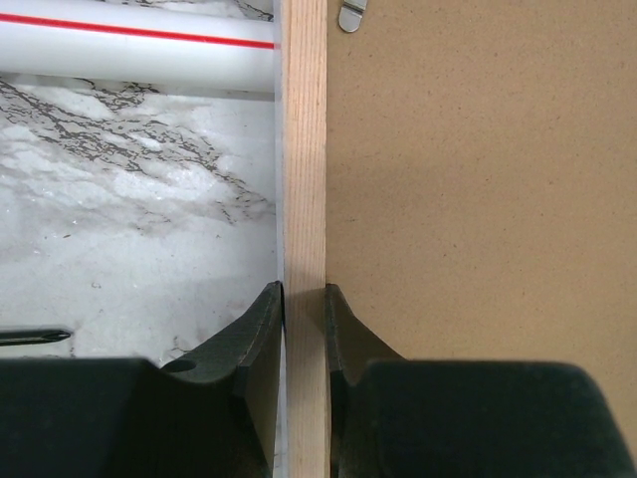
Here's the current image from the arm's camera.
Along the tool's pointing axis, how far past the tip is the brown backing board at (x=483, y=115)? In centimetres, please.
5.4cm
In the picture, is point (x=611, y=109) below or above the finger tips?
above
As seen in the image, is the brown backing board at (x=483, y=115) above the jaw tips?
yes
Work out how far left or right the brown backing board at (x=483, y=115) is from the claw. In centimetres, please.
7.0cm right
